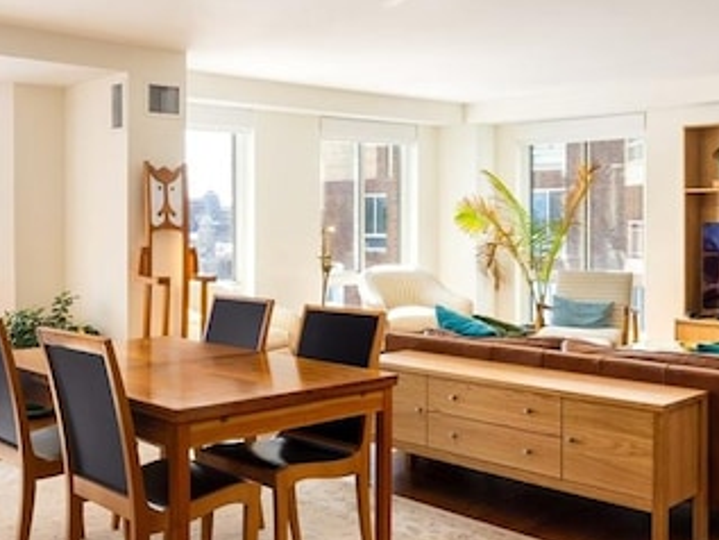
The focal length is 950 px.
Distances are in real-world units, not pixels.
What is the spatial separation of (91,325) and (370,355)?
11.7ft

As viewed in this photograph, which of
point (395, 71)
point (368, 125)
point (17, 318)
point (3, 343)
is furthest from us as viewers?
point (368, 125)

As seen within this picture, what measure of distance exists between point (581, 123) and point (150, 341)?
602 centimetres

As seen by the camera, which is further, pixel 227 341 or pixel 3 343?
pixel 227 341

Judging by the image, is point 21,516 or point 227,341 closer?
point 21,516

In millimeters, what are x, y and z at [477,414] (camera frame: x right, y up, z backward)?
(501, -621, -4105)

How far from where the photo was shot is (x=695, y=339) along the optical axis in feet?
25.4

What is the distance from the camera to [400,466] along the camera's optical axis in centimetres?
484

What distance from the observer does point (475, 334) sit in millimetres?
4857

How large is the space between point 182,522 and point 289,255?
591cm

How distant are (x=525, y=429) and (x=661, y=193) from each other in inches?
196

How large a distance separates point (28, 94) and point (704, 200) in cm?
545

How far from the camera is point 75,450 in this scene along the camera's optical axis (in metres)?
2.79

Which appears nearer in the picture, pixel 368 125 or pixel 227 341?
pixel 227 341

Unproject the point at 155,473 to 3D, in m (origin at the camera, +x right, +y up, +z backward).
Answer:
(-0.61, -0.61, -2.79)

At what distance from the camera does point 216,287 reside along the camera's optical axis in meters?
7.95

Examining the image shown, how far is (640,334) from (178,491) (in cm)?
681

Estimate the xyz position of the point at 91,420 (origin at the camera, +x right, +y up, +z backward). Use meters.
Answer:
(-0.77, -0.43, -2.66)

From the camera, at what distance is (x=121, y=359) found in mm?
3397

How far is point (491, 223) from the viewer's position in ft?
30.3

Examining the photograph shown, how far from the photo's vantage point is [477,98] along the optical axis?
9.18 metres

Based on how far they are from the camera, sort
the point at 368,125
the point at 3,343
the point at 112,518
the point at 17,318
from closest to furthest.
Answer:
the point at 3,343 → the point at 112,518 → the point at 17,318 → the point at 368,125

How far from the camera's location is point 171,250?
635 centimetres
